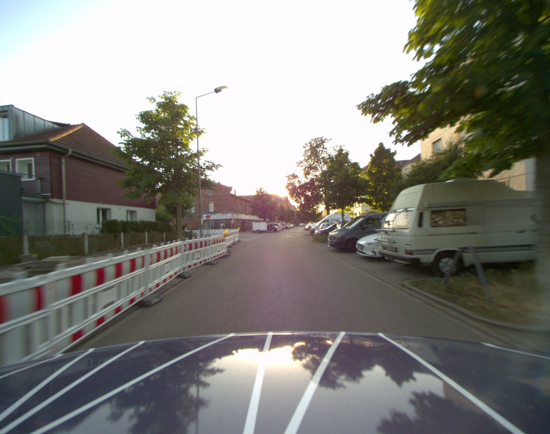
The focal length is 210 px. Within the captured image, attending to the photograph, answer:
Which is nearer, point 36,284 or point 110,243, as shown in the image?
point 36,284

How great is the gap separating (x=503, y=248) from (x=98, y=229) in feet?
56.4

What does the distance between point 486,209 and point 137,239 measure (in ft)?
59.4

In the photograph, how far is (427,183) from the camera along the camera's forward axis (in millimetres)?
14613

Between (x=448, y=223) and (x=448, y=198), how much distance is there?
651mm

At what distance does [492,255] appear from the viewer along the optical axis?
526 cm

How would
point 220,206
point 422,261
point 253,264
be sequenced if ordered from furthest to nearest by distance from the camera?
1. point 220,206
2. point 253,264
3. point 422,261

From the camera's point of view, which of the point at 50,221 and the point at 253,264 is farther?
the point at 50,221

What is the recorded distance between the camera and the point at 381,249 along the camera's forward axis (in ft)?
23.4

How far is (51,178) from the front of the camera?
37.4 feet

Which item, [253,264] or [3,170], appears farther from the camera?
[3,170]

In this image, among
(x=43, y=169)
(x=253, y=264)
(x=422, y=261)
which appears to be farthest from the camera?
(x=43, y=169)

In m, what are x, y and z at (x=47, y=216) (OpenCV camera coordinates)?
(-12.42, -0.03, 11.38)

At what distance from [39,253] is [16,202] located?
3.84 metres

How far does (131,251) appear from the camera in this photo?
13.7m

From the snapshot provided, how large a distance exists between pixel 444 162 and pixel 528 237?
34.0 ft

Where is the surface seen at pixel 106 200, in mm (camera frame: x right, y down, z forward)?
(-11766, -1142, 14724)

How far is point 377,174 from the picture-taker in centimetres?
2710

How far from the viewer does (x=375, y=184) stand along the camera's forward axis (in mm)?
26779

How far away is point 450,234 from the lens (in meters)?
5.36

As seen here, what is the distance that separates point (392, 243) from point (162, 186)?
9.84 meters

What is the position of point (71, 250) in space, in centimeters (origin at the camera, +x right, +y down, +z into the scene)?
(-991, 161, 1009)

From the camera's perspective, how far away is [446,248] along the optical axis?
5.31 meters
